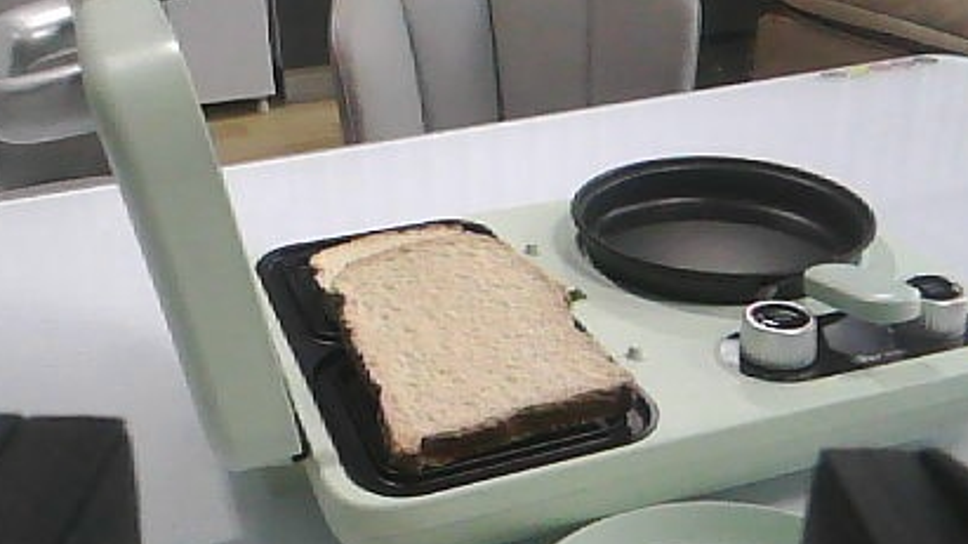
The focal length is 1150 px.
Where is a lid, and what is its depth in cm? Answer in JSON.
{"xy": [140, 93], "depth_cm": 35.2}
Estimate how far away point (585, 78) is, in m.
1.511
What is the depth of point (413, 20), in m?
1.442
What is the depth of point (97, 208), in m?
0.869
